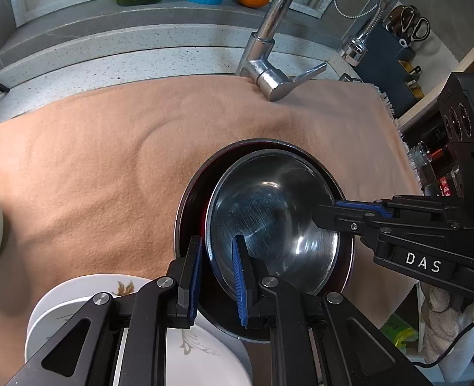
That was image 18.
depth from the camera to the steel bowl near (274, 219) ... 16.7 cm
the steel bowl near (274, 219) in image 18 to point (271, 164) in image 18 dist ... 4.5 cm
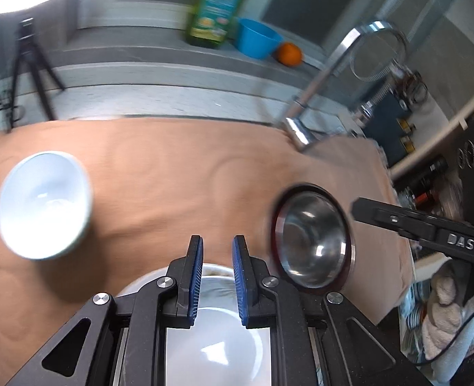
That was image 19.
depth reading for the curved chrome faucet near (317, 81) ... 30.1 cm
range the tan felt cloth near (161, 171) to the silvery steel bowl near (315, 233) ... 21.6 cm
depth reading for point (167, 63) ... 34.2 cm
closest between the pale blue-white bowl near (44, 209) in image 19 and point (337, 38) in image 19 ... the pale blue-white bowl near (44, 209) in image 19
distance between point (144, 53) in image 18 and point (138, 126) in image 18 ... 20.8 cm
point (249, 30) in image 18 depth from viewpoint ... 33.6 cm
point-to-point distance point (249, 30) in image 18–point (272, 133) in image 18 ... 26.6 cm
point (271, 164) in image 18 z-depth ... 15.2 cm
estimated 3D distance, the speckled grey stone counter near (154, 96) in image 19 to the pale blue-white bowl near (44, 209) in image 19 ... 29.3 cm
